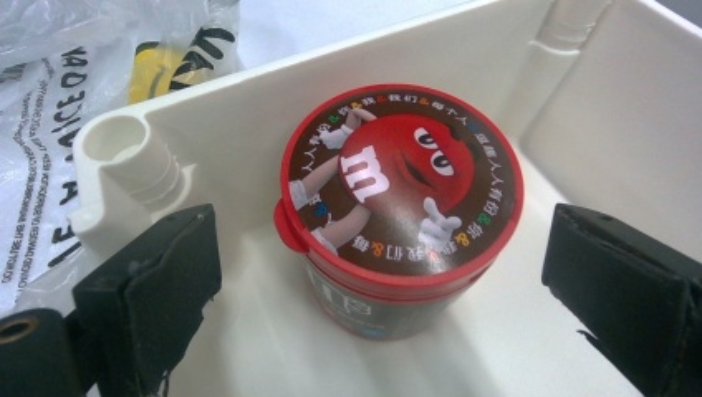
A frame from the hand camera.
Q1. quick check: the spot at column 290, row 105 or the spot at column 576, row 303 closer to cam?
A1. The spot at column 576, row 303.

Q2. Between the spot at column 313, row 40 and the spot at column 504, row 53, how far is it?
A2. Around 13.3 centimetres.

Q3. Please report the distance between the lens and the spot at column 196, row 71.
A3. Around 16.0 centimetres.

